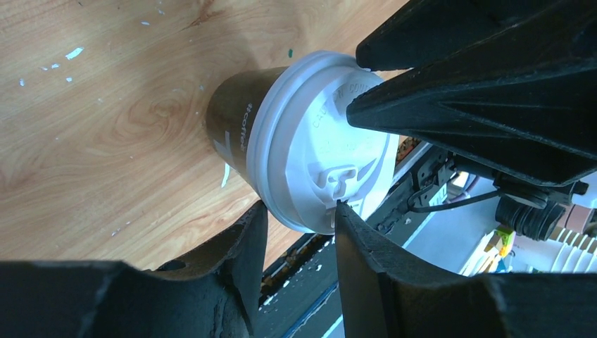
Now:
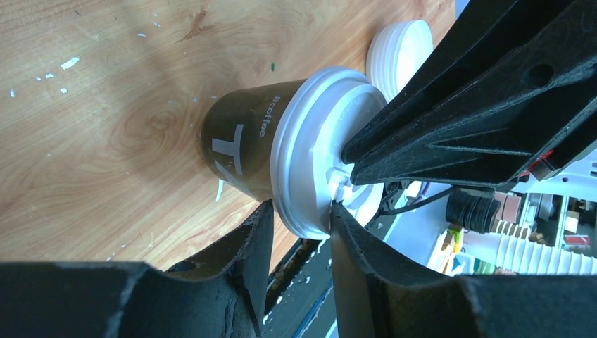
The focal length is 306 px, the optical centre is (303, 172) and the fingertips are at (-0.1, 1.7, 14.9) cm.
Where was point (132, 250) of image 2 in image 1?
[136, 227]
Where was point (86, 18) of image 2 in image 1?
[89, 9]
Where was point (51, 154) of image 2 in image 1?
[59, 138]
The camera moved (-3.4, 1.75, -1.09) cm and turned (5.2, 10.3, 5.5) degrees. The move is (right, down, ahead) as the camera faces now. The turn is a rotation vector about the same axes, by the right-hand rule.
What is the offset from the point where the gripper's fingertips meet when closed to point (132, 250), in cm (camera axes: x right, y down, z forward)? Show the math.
Same point in image 1: (136, 227)
Lens distortion: small
With the camera's turn undone = (136, 227) rotated by (-5.2, -10.3, -5.5) degrees = (59, 287)
Parallax in x = 59 - 132 = -73 px
Pixels from centre = 59 - 303 = -244 px
Depth = (focal length × move right - pixels from centre × move ahead) / parallax = (306 × (-3.4) - (-244) × (-1.09)) / (-73) = (-1040.4 - 265.96) / (-73) = -1306.36 / (-73) = 17.9 cm
Right of the camera ≈ -10.2 cm
Down from the camera ≈ 4.6 cm
Offset = (right, down, depth) - fingertips = (-10.2, 4.6, 17.9) - (-0.1, 1.7, 14.9) = (-10.1, 2.9, 3.0) cm
Between the fingers? no
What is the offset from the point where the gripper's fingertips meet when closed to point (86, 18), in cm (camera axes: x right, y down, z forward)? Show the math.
Same point in image 1: (89, 9)
Lens distortion: small
With the camera's turn undone = (89, 9) rotated by (-5.2, -10.3, -5.5) degrees = (-9, 46)
Parallax in x = -9 - 86 = -95 px
Pixels from centre = -9 - 303 = -312 px
Depth = (focal length × move right - pixels from centre × move ahead) / parallax = (306 × (-3.4) - (-312) × (-1.09)) / (-95) = (-1040.4 - 340.08) / (-95) = -1380.48 / (-95) = 14.5 cm
Right of the camera ≈ -10.5 cm
Down from the camera ≈ -7.4 cm
Offset = (right, down, depth) - fingertips = (-10.5, -7.4, 14.5) - (-0.1, 1.7, 14.9) = (-10.4, -9.1, -0.4) cm
Between the fingers? no
